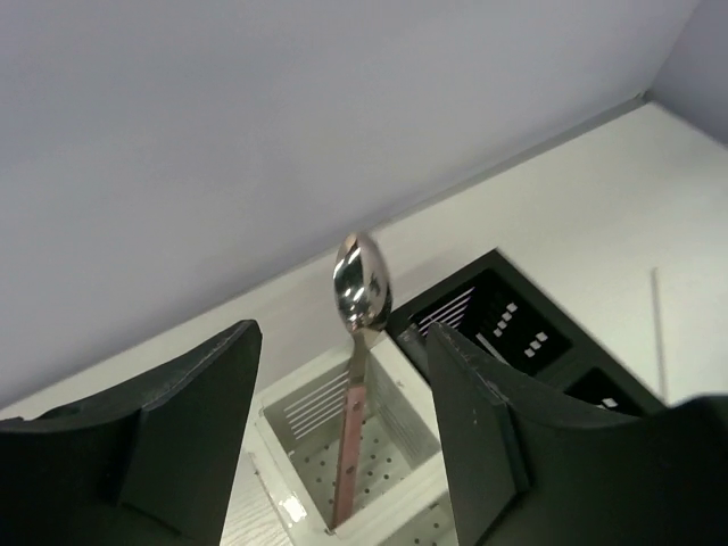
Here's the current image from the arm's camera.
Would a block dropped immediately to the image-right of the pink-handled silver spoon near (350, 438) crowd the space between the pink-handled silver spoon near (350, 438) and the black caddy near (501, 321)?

yes

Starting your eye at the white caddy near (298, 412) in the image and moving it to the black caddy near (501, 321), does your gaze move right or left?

right

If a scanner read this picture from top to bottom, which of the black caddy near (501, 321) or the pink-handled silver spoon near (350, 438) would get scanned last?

the pink-handled silver spoon

